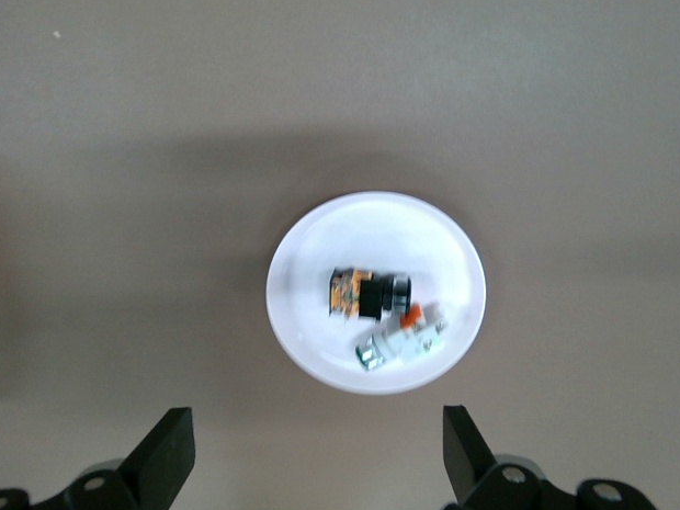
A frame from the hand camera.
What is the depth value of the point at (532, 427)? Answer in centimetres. Around 41.1 cm.
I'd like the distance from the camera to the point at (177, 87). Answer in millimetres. Around 329 mm.
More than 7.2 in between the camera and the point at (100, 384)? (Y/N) Y.
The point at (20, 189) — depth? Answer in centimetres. Around 36.4 cm.
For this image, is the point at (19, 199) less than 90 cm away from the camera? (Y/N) Y.
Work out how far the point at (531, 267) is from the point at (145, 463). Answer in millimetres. Around 329 mm.
